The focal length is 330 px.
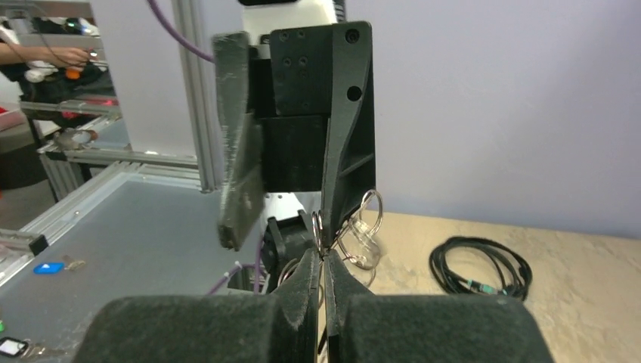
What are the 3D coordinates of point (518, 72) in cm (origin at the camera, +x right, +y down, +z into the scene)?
(35.8, -21.2, 60.6)

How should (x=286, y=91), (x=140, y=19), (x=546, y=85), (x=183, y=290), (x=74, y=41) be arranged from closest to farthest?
(x=286, y=91), (x=183, y=290), (x=546, y=85), (x=140, y=19), (x=74, y=41)

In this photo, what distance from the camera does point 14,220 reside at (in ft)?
6.101

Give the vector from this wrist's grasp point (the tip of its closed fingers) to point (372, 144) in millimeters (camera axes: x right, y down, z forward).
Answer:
(29, -51, 47)

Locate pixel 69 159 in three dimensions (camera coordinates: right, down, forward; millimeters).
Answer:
(-805, -84, 1014)

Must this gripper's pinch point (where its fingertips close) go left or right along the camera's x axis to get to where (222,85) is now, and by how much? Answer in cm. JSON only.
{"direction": "left", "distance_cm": 5.6}

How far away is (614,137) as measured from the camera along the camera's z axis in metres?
0.645

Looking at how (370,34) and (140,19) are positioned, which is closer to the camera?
(370,34)

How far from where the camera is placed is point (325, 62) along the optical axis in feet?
0.622

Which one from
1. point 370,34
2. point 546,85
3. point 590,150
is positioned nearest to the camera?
point 370,34

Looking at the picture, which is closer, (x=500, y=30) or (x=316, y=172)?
(x=316, y=172)

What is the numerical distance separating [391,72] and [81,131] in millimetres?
1092

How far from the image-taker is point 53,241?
61.5 cm

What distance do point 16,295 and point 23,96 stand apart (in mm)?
1234

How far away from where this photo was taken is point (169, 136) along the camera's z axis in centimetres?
89.7

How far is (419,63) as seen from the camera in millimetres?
617

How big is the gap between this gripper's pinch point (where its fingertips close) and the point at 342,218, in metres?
0.020

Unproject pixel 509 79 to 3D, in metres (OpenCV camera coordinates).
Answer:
(0.345, -0.201, 0.615)

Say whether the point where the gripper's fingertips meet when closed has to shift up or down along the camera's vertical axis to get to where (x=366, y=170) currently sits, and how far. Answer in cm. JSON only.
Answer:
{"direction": "up", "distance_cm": 3.6}

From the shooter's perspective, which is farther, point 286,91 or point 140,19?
point 140,19

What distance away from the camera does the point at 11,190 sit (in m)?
2.100

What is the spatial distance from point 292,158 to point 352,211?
57 mm

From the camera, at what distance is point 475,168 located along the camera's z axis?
0.712 metres

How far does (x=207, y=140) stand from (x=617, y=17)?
796 mm

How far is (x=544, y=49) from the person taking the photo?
58.0 cm

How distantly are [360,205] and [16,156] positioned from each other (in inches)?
106.70

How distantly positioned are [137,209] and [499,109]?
783mm
